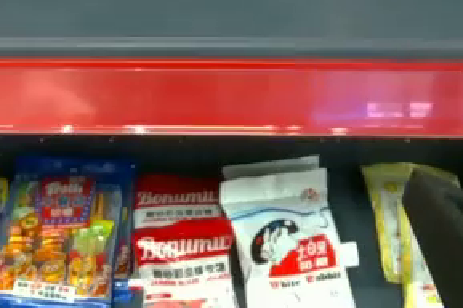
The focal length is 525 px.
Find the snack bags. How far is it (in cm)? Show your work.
Location: (183, 258)
Edge pixels: (144, 290), (232, 287)
Span in the image = sqrt((232 - 144)^2 + (290 - 287)^2) = 88 px
True span ≈ 10.4 cm
Distance = focal length * true span / span in the image = 525 * 10.4 / 88 = 62.0 cm
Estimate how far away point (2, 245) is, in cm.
65.7
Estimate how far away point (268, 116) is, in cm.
28.2
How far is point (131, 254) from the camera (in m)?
0.672
